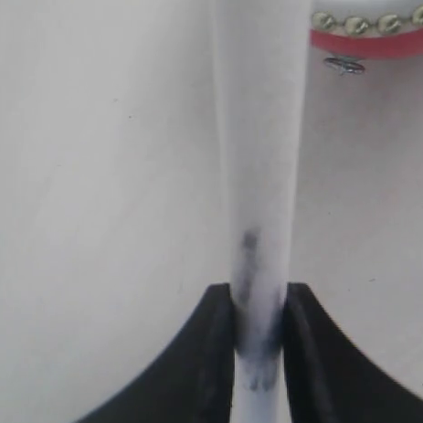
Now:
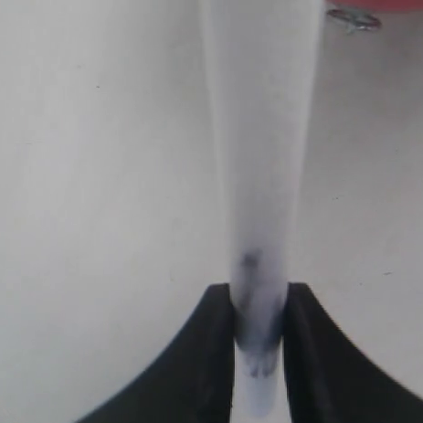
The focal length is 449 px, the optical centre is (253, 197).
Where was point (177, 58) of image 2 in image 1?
[199, 94]
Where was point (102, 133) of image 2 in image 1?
[128, 157]
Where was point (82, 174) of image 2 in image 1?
[106, 192]
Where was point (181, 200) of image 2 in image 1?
[193, 216]
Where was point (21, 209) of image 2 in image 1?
[44, 226]
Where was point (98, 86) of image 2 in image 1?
[128, 116]
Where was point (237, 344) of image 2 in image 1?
moved
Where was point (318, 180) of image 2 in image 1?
[314, 197]
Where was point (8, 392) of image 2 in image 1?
[7, 412]
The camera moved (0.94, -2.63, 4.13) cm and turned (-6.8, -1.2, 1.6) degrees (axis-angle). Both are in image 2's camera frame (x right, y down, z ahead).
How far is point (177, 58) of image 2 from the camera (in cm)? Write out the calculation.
In image 1: (199, 94)
Lens distortion: small
Without the rotation = (199, 94) rotated by (6.8, 1.2, -1.6) degrees = (203, 38)
Disparity in x = 203 - 177 = 26 px
Pixels from centre = 203 - 253 = -50 px
Depth = (focal length * move right - pixels from centre * move ahead) / disparity = (449 * 0.94 - (-50) * 4.13) / 26 = (422.06 - (-206.5)) / 26 = 628.56 / 26 = 24.2 cm
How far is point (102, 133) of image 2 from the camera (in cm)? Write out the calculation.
In image 1: (128, 157)
Lens distortion: small
Without the rotation = (128, 157) rotated by (6.8, 1.2, -1.6) degrees = (134, 106)
Disparity in x = 134 - 102 = 32 px
Pixels from centre = 134 - 253 = -119 px
Depth = (focal length * move right - pixels from centre * move ahead) / disparity = (449 * 0.94 - (-119) * 4.13) / 32 = (422.06 - (-491.47)) / 32 = 913.53 / 32 = 28.5 cm
